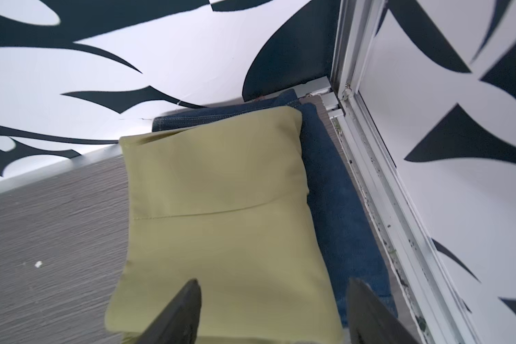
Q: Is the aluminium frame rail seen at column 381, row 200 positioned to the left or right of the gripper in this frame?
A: Right
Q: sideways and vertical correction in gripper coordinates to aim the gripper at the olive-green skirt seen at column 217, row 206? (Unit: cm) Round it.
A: Left by 5 cm; down by 5 cm
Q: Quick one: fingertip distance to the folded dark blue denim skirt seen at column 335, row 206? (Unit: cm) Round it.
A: About 14 cm
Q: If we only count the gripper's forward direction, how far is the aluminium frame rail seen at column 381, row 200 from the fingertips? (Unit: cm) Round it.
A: About 18 cm
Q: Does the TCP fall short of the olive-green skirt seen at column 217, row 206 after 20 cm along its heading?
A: No
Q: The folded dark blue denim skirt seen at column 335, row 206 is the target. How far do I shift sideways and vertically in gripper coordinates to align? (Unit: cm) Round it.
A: Right by 6 cm; down by 5 cm
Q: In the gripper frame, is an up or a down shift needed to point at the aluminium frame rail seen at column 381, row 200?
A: Down
